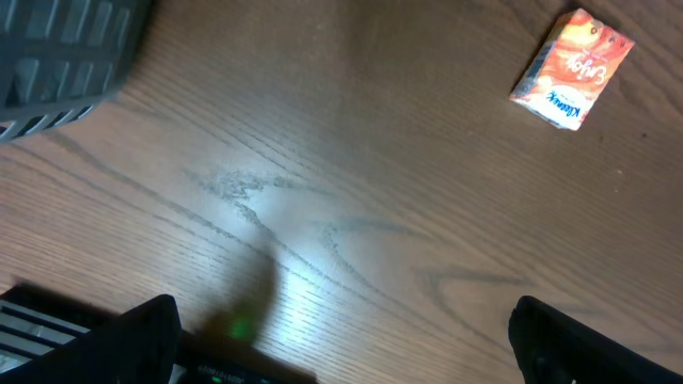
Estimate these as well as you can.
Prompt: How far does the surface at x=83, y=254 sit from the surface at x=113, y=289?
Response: Roughly 4.3 centimetres.

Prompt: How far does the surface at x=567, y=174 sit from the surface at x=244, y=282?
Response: Roughly 31.4 centimetres.

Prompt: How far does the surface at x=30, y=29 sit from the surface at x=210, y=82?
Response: Roughly 12.9 centimetres.

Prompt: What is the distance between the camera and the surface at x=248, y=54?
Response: Roughly 27.5 centimetres.

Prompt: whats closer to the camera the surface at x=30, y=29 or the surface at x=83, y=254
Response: The surface at x=30, y=29.

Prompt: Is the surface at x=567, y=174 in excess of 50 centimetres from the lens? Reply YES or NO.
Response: NO.

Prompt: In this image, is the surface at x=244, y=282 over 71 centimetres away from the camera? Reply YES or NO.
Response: NO.

